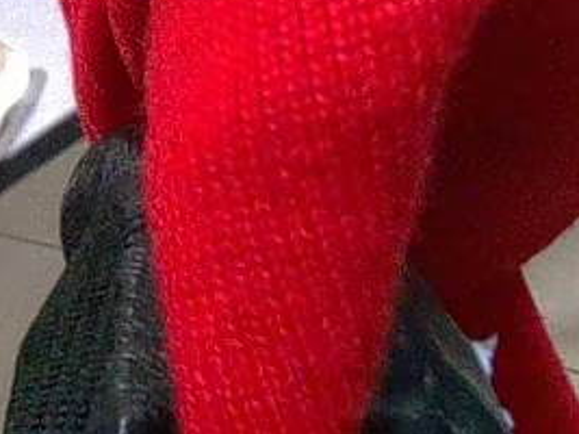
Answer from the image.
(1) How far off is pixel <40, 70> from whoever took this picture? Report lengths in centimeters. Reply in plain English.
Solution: From the lens, pixel <40, 70> is about 44 cm away.
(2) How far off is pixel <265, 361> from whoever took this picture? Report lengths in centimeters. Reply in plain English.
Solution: From the lens, pixel <265, 361> is about 6 cm away.
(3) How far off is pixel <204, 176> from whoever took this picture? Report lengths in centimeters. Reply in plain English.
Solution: From the lens, pixel <204, 176> is about 5 cm away.
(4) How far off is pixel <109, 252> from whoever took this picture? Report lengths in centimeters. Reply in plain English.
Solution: From the lens, pixel <109, 252> is about 7 cm away.
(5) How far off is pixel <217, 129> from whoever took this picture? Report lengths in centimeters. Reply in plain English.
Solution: From the lens, pixel <217, 129> is about 5 cm away.
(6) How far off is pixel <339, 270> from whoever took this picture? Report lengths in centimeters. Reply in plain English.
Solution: From the lens, pixel <339, 270> is about 5 cm away.
